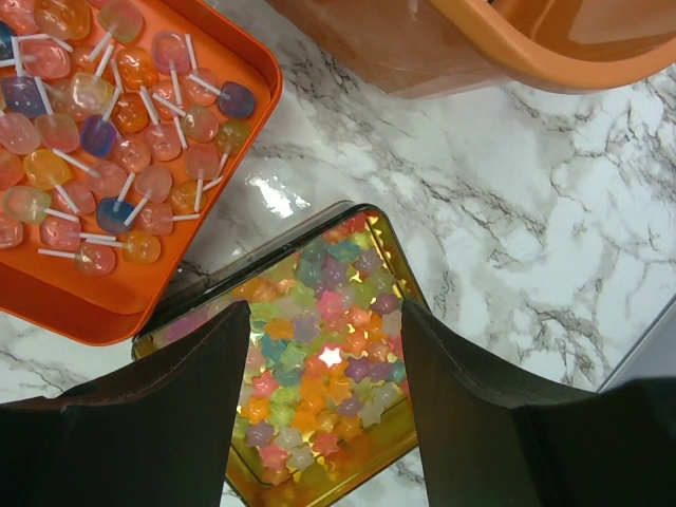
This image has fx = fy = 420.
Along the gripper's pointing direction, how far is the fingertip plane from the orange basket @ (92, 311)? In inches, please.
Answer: 2.2 inches
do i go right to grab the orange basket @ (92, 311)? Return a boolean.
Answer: False
